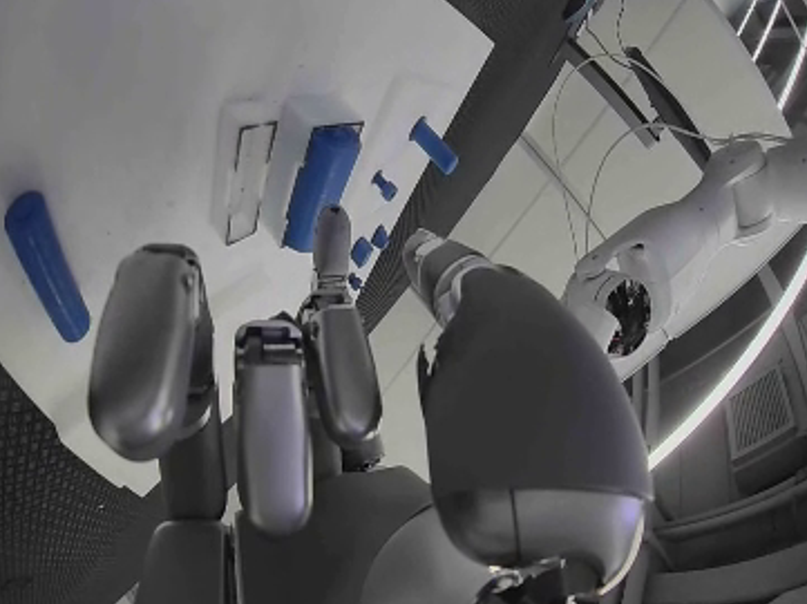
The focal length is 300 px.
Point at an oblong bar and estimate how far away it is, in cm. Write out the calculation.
Position in the image: (323, 182)
Opposite edges: (296, 176), (343, 192)
Size in pixels = sqrt((343 - 296)^2 + (192 - 176)^2) = 50 px
Actual size ≈ 2.5 cm
Depth = focal length * actual size / size in pixels = 300 * 2.5 / 50 = 15.0 cm
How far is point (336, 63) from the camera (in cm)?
13.1
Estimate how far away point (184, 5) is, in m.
0.062
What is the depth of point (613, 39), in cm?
79.6
